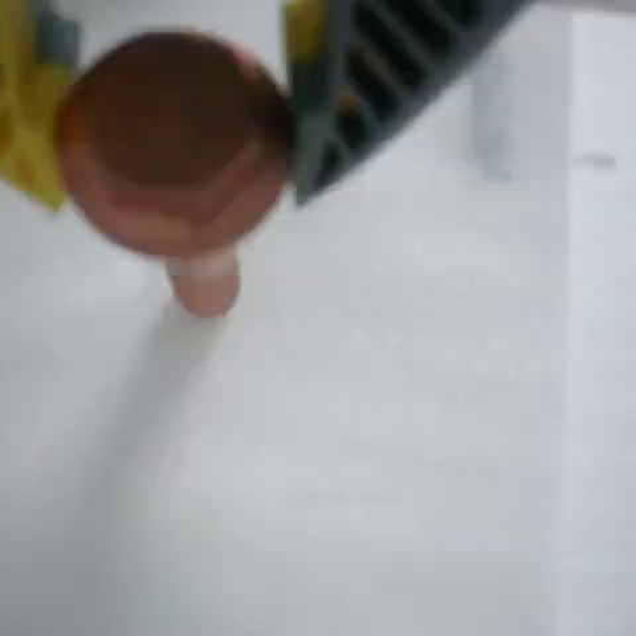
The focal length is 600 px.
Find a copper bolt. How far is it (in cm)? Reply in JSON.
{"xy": [174, 133], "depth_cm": 8.1}
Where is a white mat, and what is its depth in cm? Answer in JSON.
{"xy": [376, 439], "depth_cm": 20.1}
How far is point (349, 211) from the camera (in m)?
0.177
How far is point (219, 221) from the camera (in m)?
0.088
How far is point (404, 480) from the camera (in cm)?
20.6
